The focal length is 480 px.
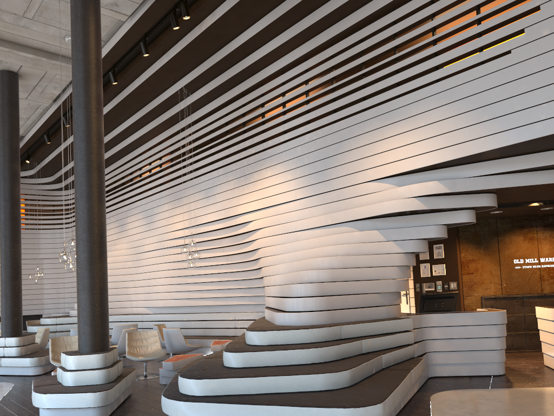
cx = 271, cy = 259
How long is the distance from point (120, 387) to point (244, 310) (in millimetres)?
4988

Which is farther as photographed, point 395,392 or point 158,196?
point 158,196

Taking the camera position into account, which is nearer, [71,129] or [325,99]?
[325,99]

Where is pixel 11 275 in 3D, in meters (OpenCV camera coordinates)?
(-5.07, 0.31, 9.29)

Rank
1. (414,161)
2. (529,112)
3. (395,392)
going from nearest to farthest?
(395,392) → (529,112) → (414,161)

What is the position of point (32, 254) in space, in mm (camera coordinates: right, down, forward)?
(-8491, -171, 16927)

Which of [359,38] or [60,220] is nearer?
[359,38]

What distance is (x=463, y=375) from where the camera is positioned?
6833 mm

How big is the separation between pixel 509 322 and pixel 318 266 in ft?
14.5

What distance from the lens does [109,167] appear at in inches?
577

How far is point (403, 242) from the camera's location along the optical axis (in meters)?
6.69

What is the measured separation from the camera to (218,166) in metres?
9.91

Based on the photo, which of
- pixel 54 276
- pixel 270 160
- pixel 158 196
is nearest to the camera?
pixel 270 160

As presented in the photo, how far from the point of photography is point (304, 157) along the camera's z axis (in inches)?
314

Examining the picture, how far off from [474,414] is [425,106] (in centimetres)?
384

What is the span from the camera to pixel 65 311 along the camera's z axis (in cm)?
1705

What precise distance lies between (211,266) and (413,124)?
18.9 feet

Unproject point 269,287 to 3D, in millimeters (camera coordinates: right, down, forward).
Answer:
(-40, 485, 8213)

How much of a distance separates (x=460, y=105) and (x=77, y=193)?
489 cm

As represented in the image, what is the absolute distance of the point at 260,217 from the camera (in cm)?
889

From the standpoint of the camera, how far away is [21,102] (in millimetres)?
11430

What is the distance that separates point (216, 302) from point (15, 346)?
13.4 feet

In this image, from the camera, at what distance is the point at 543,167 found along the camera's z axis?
5.84 meters
